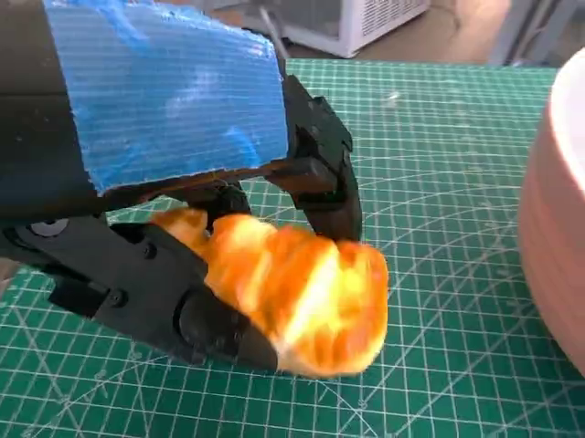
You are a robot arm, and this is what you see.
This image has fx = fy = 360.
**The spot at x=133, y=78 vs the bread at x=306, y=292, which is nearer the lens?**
the spot at x=133, y=78

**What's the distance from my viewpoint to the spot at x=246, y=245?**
13.7 cm

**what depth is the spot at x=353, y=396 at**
15.1 cm

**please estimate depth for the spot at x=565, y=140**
10.6 cm

